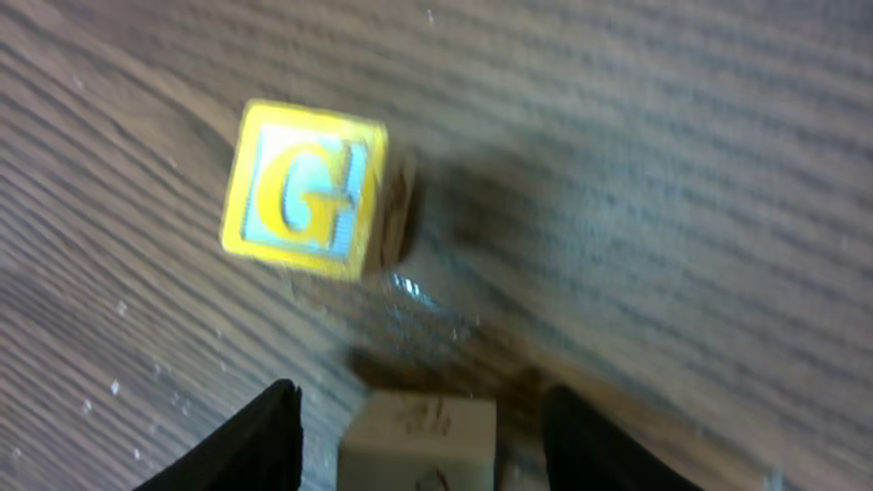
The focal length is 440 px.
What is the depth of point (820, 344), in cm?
10.0
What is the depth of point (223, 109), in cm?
12.0
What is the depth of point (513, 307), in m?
0.109
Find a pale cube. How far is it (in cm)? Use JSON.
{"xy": [416, 439], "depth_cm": 8.5}
